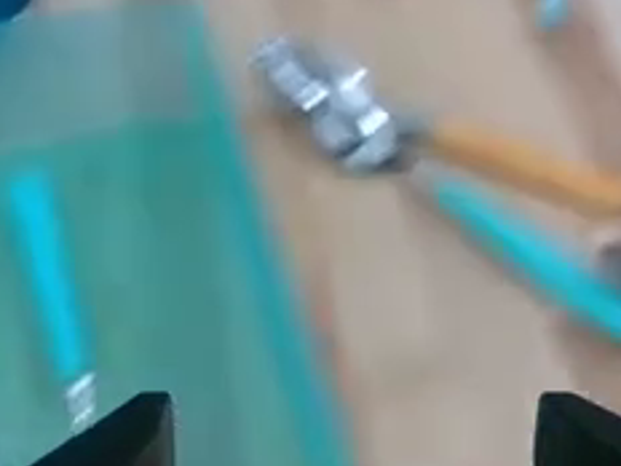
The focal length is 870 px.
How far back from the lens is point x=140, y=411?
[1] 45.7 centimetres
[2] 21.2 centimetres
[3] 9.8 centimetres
3

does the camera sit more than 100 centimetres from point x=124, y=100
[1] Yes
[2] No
2

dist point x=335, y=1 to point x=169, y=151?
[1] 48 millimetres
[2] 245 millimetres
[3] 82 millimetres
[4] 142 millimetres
4

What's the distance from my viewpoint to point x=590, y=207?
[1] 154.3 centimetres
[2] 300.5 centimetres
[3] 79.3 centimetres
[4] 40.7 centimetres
4

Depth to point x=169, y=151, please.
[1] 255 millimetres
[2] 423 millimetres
2

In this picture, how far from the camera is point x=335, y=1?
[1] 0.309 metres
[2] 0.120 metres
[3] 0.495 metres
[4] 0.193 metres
3

